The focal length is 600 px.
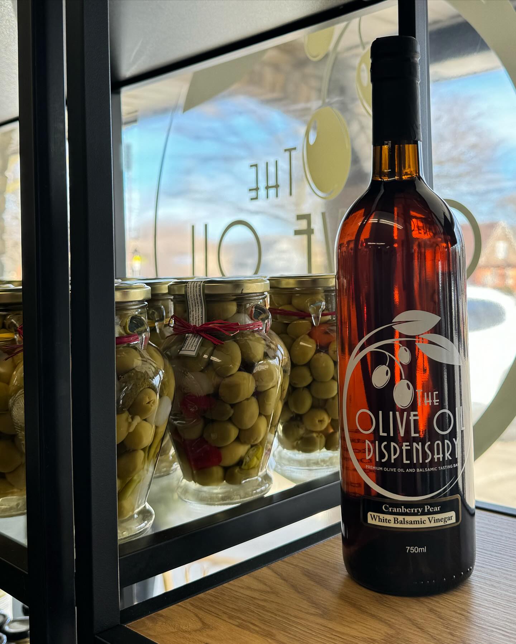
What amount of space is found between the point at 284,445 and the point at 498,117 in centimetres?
43

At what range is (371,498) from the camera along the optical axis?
0.34 metres

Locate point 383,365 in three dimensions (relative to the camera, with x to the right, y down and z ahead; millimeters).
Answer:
(71, 25, 339)

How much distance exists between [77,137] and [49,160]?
22 mm

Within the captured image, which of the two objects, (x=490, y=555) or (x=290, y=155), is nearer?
(x=490, y=555)

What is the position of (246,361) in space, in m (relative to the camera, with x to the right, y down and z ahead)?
(-0.01, 0.03, 0.44)

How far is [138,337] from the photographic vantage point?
1.29 ft

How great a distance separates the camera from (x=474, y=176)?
0.69m

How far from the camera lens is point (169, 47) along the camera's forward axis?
750mm

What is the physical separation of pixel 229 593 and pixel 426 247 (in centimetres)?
24

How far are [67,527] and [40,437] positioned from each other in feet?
0.17

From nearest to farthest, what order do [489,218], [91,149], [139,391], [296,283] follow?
1. [91,149]
2. [139,391]
3. [296,283]
4. [489,218]

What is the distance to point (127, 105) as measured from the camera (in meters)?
0.97

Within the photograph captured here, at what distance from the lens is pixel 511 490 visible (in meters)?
0.68

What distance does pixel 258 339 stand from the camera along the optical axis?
17.6 inches

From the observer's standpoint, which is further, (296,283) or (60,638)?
(296,283)

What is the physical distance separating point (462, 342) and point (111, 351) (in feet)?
0.65

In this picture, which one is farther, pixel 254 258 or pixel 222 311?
pixel 254 258

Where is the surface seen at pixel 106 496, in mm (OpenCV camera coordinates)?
(-81, 93, 322)

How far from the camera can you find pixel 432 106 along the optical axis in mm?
726

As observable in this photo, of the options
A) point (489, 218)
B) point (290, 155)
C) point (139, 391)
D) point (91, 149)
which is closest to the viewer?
point (91, 149)

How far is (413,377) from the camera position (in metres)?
0.33

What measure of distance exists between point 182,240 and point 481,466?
0.55 metres
